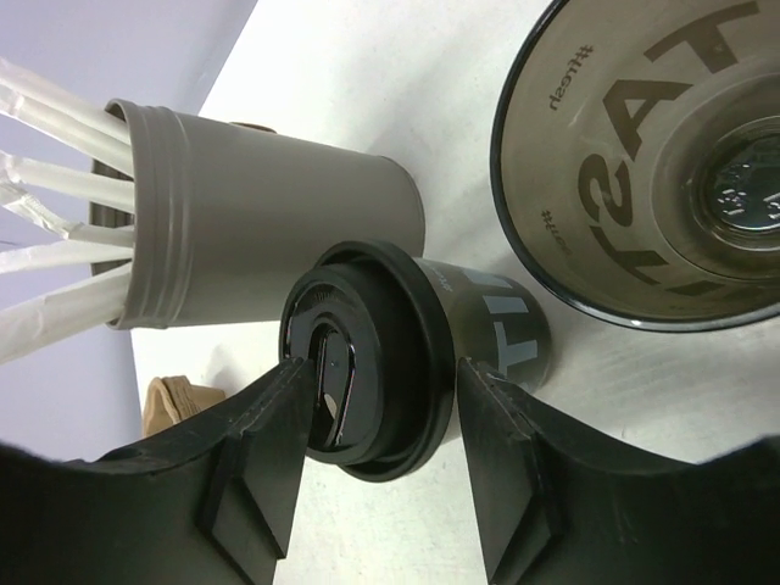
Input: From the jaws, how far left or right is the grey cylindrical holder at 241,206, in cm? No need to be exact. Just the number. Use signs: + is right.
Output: -6
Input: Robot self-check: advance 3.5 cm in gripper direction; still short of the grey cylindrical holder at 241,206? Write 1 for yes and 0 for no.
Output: 1
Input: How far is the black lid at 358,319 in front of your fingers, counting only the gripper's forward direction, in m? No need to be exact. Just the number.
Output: 0.01
